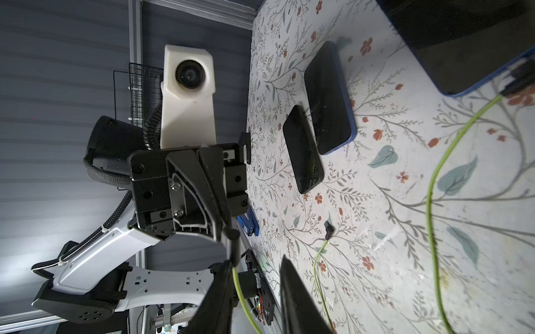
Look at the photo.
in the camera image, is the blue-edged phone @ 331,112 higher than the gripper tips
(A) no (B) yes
B
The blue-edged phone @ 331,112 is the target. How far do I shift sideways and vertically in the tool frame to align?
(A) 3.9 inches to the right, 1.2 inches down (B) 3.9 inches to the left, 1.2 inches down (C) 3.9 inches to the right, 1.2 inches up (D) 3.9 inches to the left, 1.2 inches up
C
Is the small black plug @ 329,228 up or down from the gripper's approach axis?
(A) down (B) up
A
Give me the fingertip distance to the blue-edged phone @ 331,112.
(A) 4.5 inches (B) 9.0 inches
B
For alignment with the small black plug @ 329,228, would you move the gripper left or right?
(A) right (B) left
A
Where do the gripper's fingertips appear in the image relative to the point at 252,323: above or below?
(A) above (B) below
A
